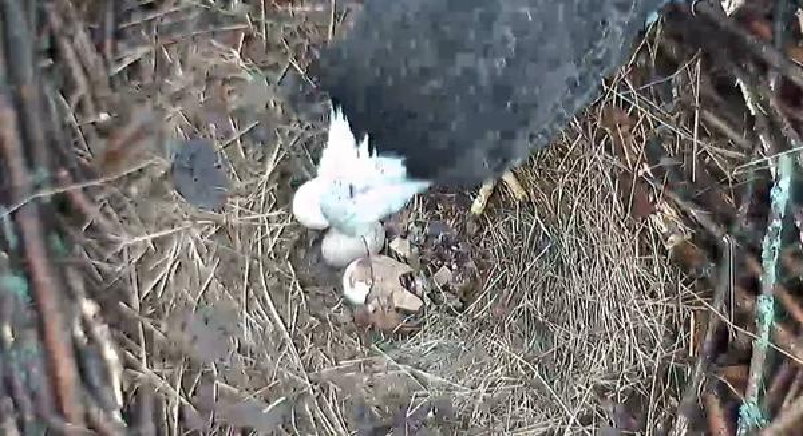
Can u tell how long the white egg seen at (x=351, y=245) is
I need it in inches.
2.7 in
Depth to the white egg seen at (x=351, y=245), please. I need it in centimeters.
156.9 cm
